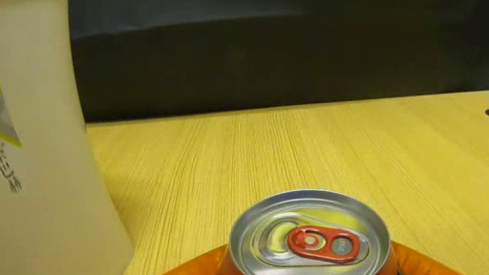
How far from the camera would you say the surface at (482, 229) is? Answer: 0.198 metres
Quick one: depth of the tabletop seen at (469, 190)? Answer: 0.250 metres
From the camera, how far is the surface at (63, 93)? Answer: 0.174 metres
